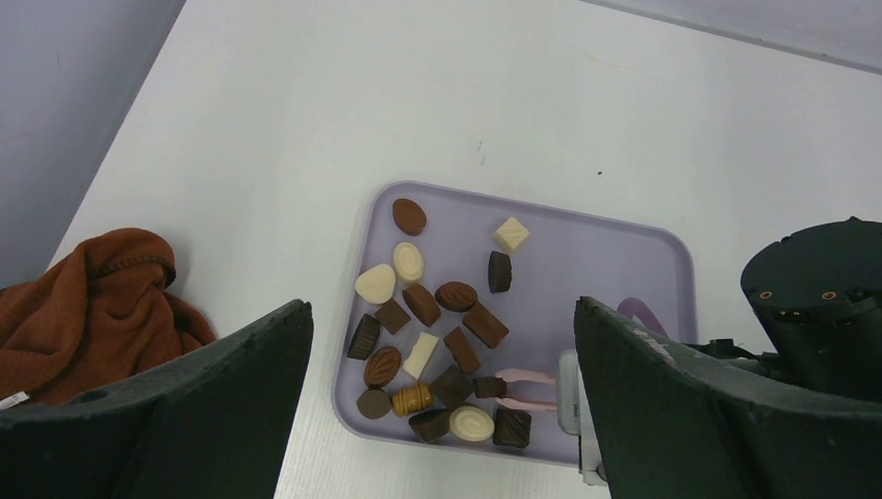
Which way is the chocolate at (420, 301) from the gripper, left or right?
Left.
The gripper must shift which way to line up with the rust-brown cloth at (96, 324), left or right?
Left.
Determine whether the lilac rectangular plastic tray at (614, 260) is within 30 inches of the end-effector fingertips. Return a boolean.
True
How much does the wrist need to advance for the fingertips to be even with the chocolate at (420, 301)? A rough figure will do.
5 inches.
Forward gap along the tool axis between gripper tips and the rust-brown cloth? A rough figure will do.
3 inches.
